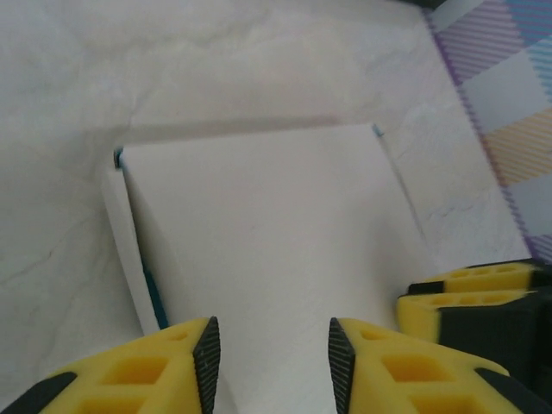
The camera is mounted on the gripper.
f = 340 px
The surface at (461,81) has a depth from the camera of 52 cm.
The estimated distance from the surface at (233,64) to the surface at (461,81) is 45 cm.
From the viewpoint of this photo, the surface at (483,294) is 16 cm away.
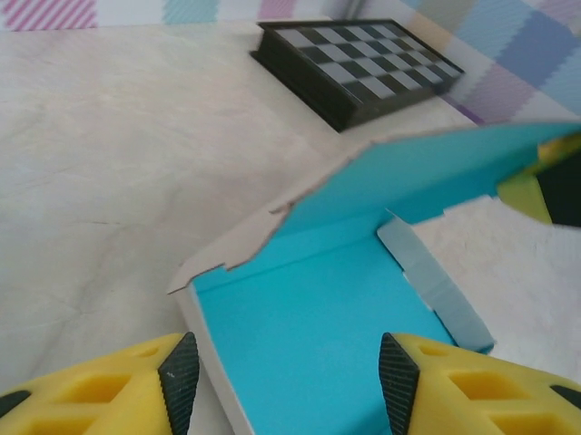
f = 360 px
The surface at (106,207) has a depth from the camera of 26 cm.
The estimated distance from the surface at (147,223) to the surface at (143,179) is 4 cm.
From the viewpoint of this photo, the surface at (315,102) is 45 cm away.
